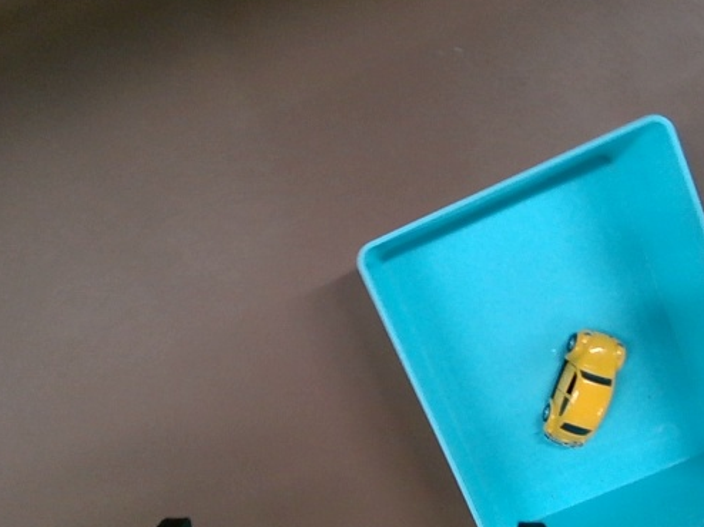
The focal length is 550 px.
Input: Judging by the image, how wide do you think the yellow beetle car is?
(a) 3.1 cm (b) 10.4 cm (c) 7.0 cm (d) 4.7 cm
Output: d
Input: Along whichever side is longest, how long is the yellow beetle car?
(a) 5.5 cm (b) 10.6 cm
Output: b
